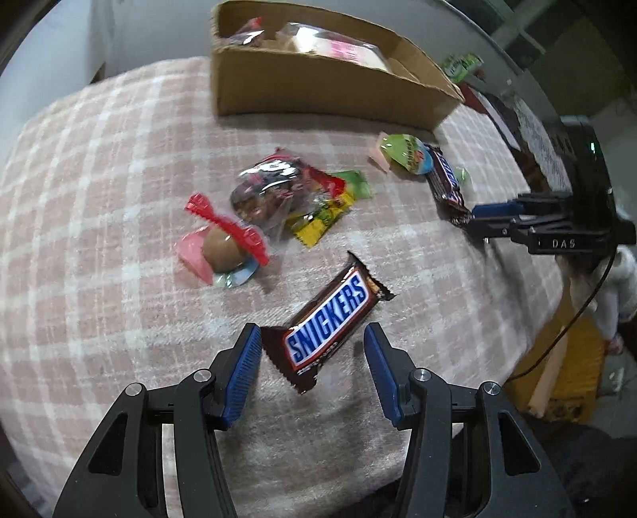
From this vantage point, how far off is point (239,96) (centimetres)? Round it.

15

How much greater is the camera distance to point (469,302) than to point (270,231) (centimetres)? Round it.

6

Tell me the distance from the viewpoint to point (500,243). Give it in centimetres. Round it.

23

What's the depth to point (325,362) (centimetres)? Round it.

13

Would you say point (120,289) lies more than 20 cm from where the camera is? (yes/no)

no

